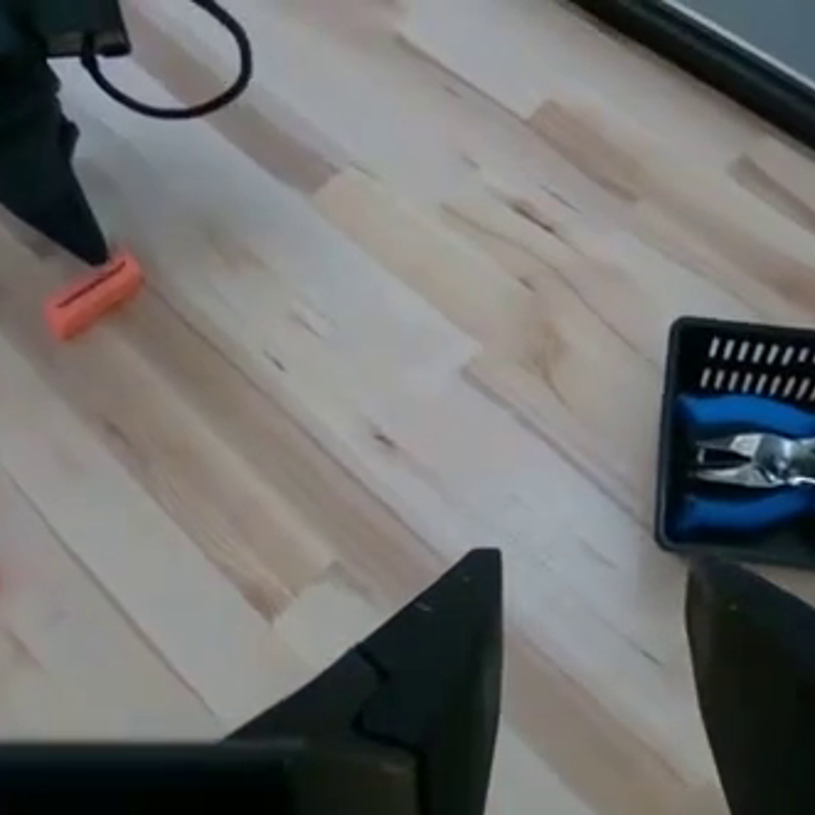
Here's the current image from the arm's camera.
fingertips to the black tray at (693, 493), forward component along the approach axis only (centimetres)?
Around 24.7 cm.
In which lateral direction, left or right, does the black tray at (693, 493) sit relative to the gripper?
Right.
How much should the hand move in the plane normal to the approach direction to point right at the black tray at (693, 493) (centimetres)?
6.9 cm to the right; 9.6 cm down.
